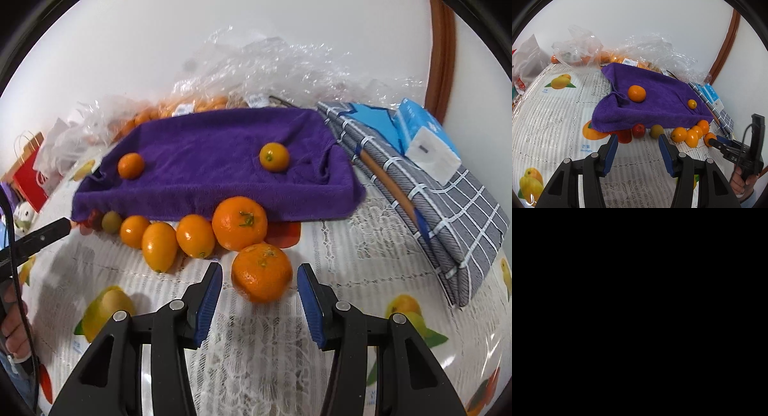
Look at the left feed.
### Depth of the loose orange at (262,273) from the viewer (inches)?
4.6 inches.

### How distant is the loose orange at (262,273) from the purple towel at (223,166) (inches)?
6.1 inches.

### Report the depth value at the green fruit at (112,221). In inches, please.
6.6 inches.

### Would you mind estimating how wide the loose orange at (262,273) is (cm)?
4.0 centimeters.

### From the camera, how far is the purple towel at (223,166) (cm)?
23.1 centimeters.

